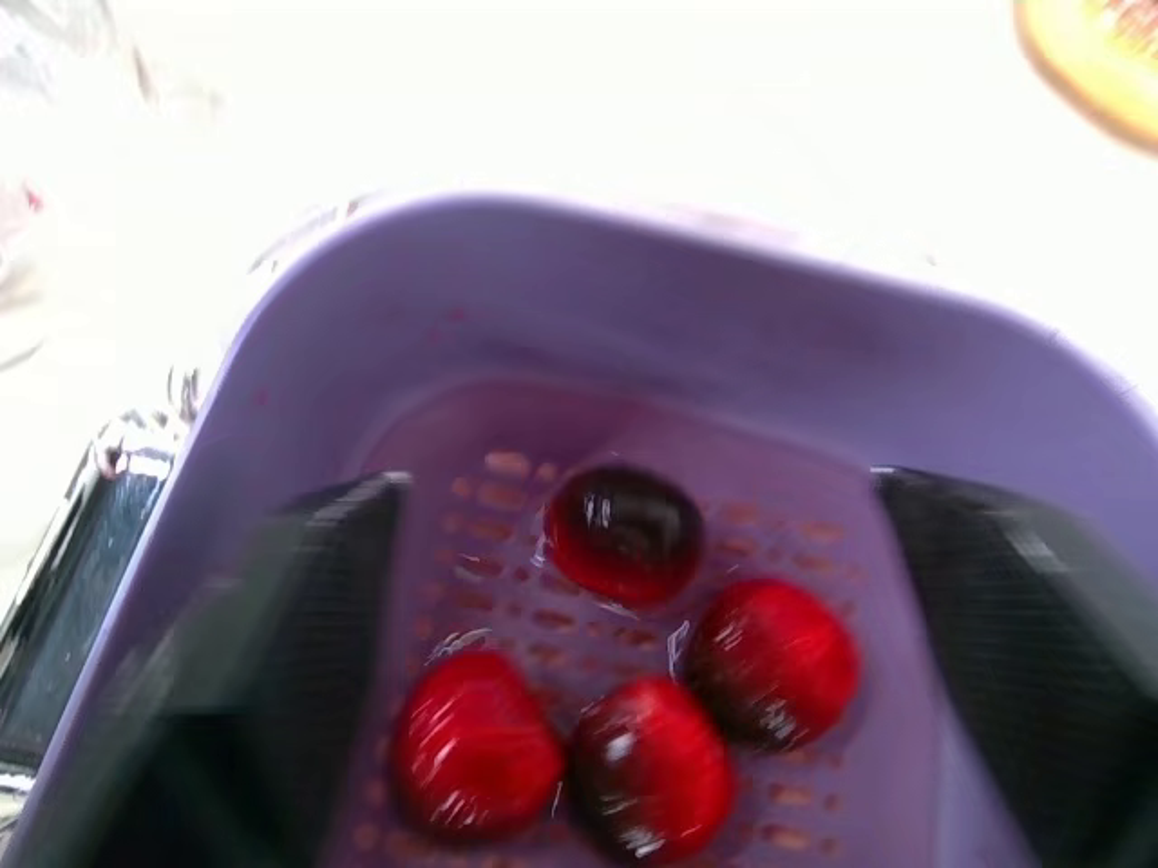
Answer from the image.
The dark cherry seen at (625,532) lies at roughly 5 inches from the camera.
